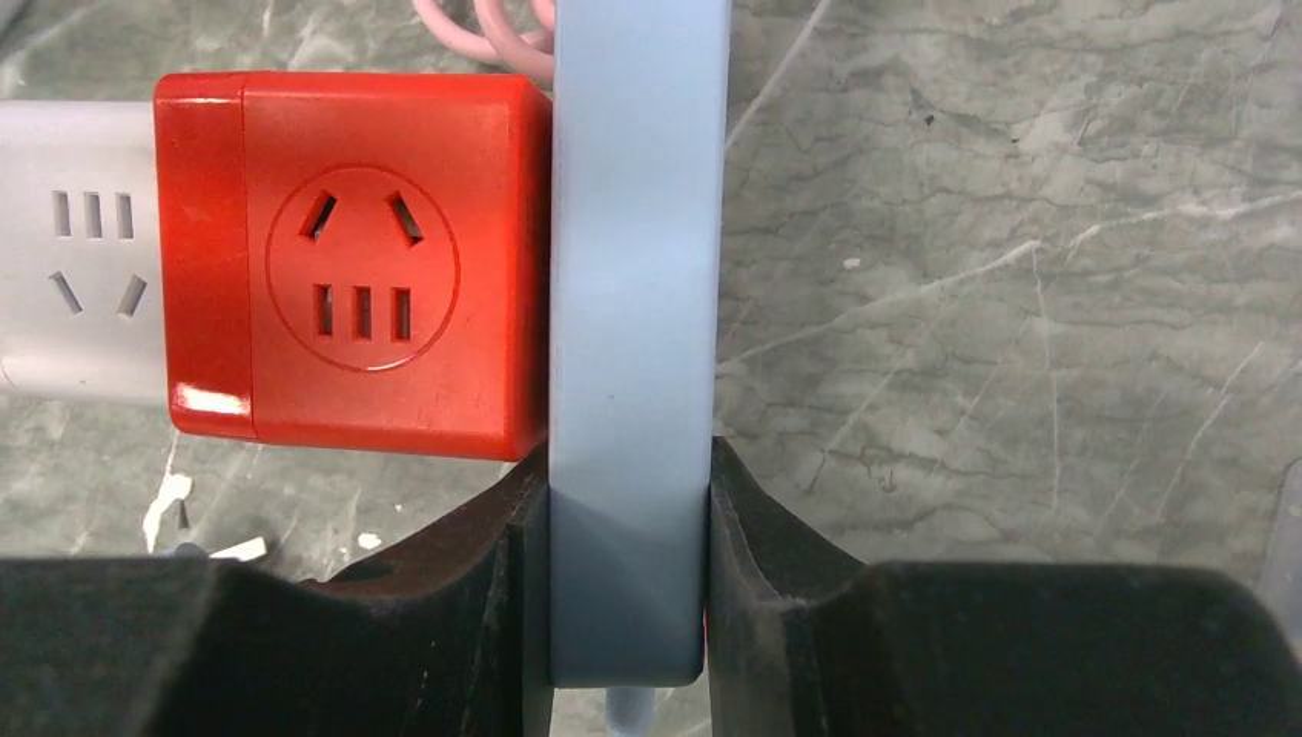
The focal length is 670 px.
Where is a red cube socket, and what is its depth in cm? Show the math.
Pixel: (355, 185)
Endpoints: (164, 261), (546, 267)
Size in the image = sqrt((546 - 164)**2 + (267 - 261)**2) = 382 px
True size ~ 6.0 cm
Depth = focal length * true size / size in the image = 670 * 6.0 / 382 = 10.5 cm
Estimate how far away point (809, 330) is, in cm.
18.5
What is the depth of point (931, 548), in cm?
17.6
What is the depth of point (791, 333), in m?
0.186
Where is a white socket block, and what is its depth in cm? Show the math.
Pixel: (79, 185)
Endpoints: (82, 103), (82, 398)
Size in the image = 398 - 103 = 295 px
True size ~ 5.1 cm
Depth = focal length * true size / size in the image = 670 * 5.1 / 295 = 11.6 cm
